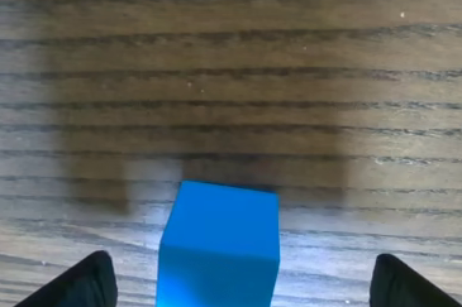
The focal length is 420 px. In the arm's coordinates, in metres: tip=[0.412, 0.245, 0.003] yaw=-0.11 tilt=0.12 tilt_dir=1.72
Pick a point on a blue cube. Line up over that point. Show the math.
Blue cube: at (218, 259)
Where the gripper would land: (244, 274)
Offset right in the picture ≈ -0.006 m
Offset up in the picture ≈ 0.010 m
Picture right, in the arm's axes = (cos(yaw), sin(yaw)) = (cos(-0.11), sin(-0.11)) = (0.994, -0.110)
Picture up, in the arm's axes = (-sin(yaw), cos(yaw)) = (0.110, 0.994)
Move = offset right * picture right + offset up * picture up = -0.006 * (0.994, -0.110) + 0.010 * (0.110, 0.994) = (-0.005, 0.011) m
Target = tip + move = (0.412, 0.245) + (-0.005, 0.011) = (0.407, 0.256) m
Length of the move = sqrt((-0.005)^2 + 0.011^2) = 0.012 m
Lined up before the move (within 0.02 m)? 0.012 < 0.02, so yes
